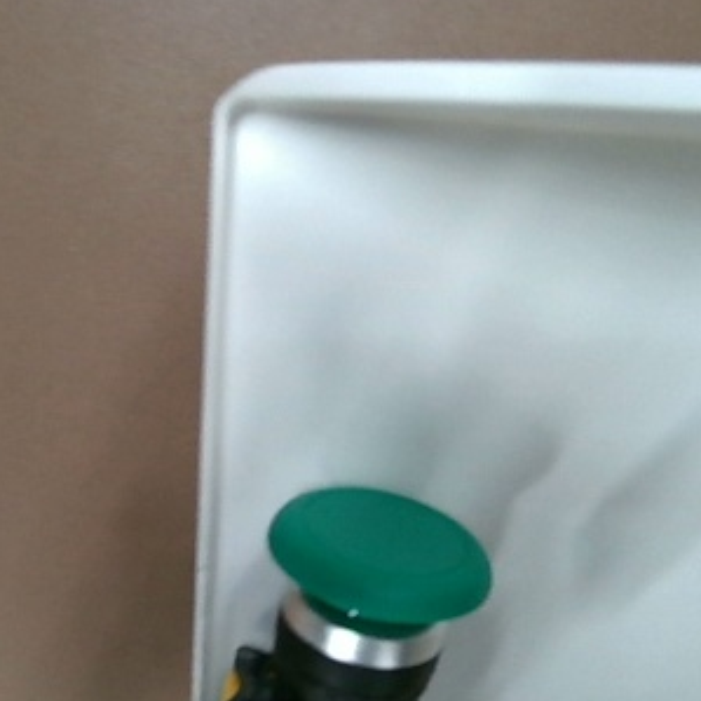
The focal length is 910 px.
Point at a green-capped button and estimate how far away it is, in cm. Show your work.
Location: (390, 566)
Edge pixels: (270, 526), (484, 597)
Apparent size = sqrt((484 - 270)**2 + (597 - 526)**2) = 225 px
True size ~ 3.9 cm
Depth = focal length * true size / apparent size = 910 * 3.9 / 225 = 15.8 cm
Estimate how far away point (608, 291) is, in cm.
16.6
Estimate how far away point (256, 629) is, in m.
0.18
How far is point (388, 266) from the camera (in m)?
0.16
